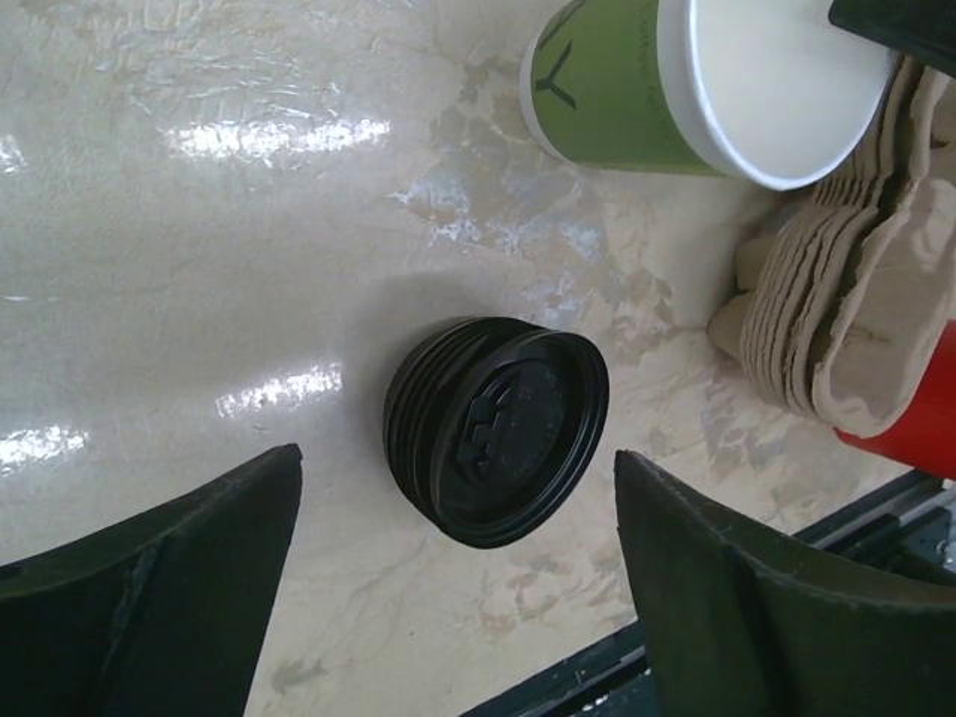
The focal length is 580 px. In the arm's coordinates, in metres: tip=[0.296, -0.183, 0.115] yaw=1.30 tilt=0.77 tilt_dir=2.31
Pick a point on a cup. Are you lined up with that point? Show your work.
Cup: pixel (738, 88)
Where the gripper would land if lowered vertically: (348, 375)
Gap right in the picture ≈ 0.085 m
Gap up in the picture ≈ 0.097 m
Picture right, in the arm's axes = (cos(yaw), sin(yaw)) = (cos(1.30), sin(1.30)) = (0.267, 0.964)
Picture up, in the arm's axes = (-sin(yaw), cos(yaw)) = (-0.964, 0.267)
Move = gap right * picture right + gap up * picture up = 0.085 * (0.267, 0.964) + 0.097 * (-0.964, 0.267) = (-0.071, 0.108) m
New position = tip + move = (0.296, -0.183) + (-0.071, 0.108) = (0.225, -0.075) m
Distance to move = sqrt((-0.071)^2 + 0.108^2) = 0.129 m
Lined up (within 0.02 m)? 0.129 >= 0.02, so no
